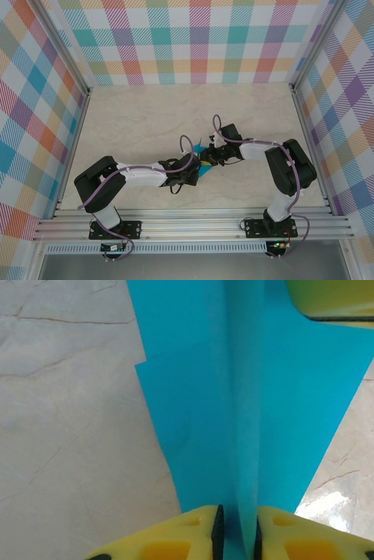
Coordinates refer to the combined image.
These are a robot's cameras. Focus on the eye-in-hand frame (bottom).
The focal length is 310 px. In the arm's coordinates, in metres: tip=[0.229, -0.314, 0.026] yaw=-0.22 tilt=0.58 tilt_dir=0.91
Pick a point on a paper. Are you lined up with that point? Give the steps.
Paper: at (192, 359)
Spot straight below the gripper: (230, 516)
Offset right in the picture ≈ -0.013 m
Offset up in the picture ≈ 0.052 m
Picture right, in the arm's axes = (cos(yaw), sin(yaw)) = (cos(-0.22), sin(-0.22)) = (0.976, -0.218)
Picture up, in the arm's axes = (-sin(yaw), cos(yaw)) = (0.218, 0.976)
Move = offset right · picture right + offset up · picture up = -0.013 · (0.976, -0.218) + 0.052 · (0.218, 0.976) = (-0.001, 0.054) m
New position = tip + move = (0.229, -0.314) + (-0.001, 0.054) = (0.228, -0.260) m
Distance to move = √((-0.001)² + 0.054²) = 0.054 m
Lined up (within 0.02 m)? 0.054 ≥ 0.02, so no
